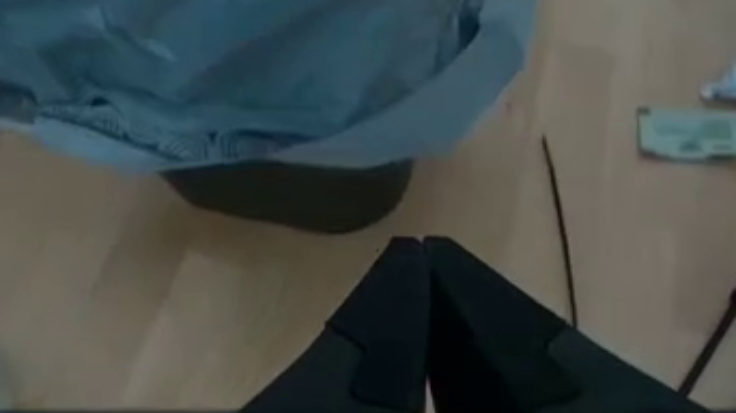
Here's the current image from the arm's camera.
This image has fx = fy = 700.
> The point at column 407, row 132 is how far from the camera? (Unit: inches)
10 inches
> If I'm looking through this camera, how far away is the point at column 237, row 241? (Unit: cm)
40 centimeters
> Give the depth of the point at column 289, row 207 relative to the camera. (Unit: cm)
38 centimeters
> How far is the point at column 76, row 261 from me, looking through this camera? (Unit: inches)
16 inches
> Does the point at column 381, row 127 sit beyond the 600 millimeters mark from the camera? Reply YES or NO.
NO
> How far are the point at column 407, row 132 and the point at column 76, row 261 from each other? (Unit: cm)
24 centimeters
